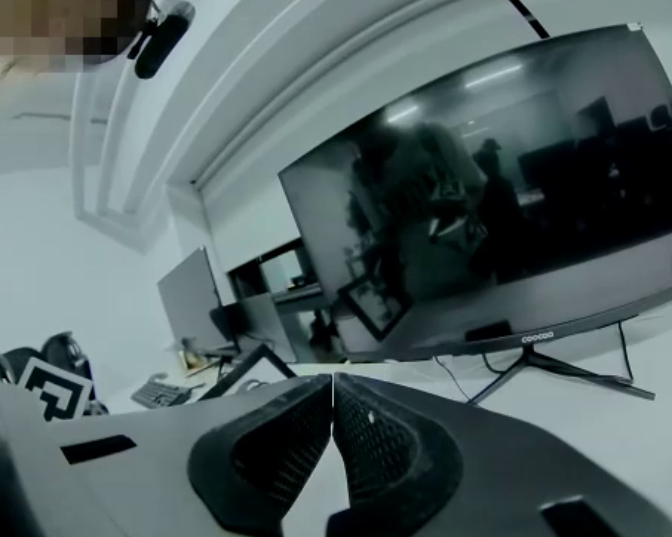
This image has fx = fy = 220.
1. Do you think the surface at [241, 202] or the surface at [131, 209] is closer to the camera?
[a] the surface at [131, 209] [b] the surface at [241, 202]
b
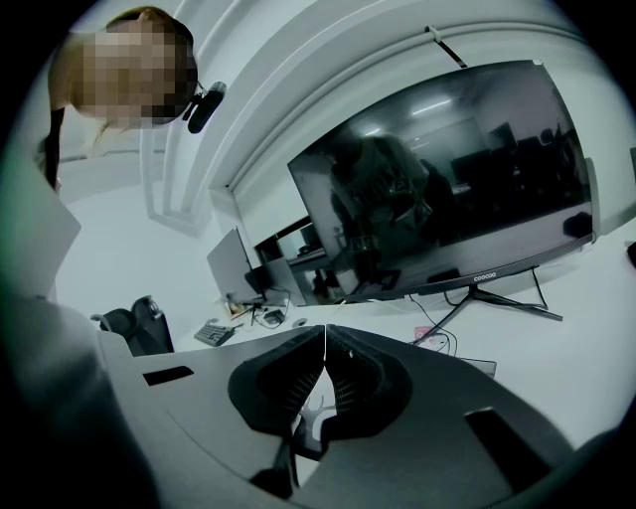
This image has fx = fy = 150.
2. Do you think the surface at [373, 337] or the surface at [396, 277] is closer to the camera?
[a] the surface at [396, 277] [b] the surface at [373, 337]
b
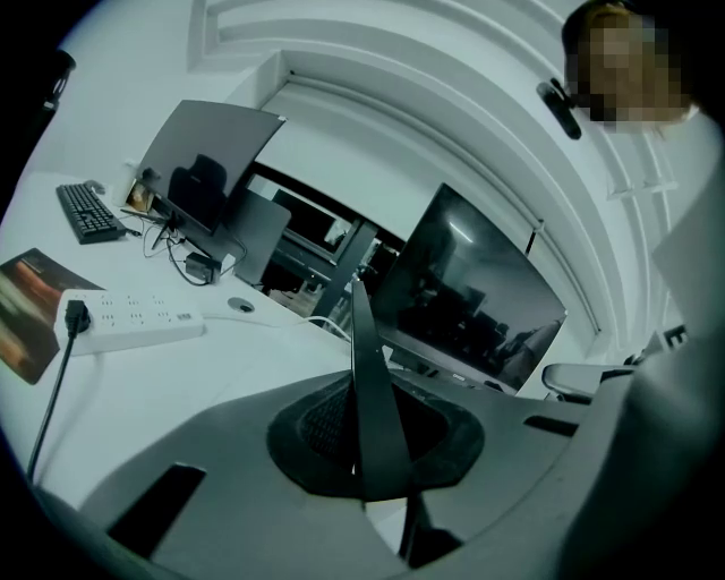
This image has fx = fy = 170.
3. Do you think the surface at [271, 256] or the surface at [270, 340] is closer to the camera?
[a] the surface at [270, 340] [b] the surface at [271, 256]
a
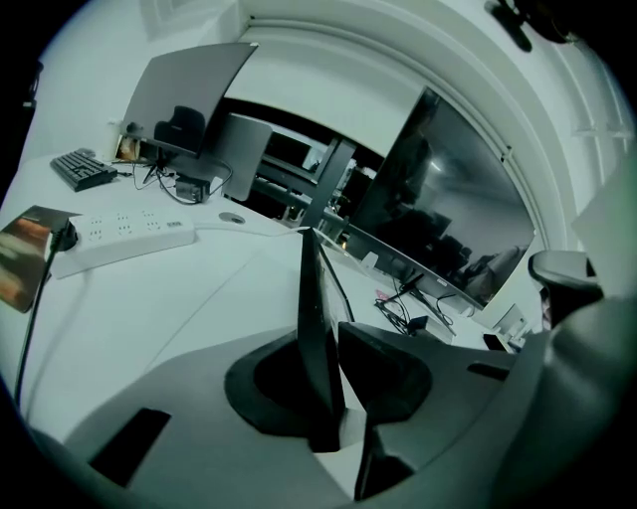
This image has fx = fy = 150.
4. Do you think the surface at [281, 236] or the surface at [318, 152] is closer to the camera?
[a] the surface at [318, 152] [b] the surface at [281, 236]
b
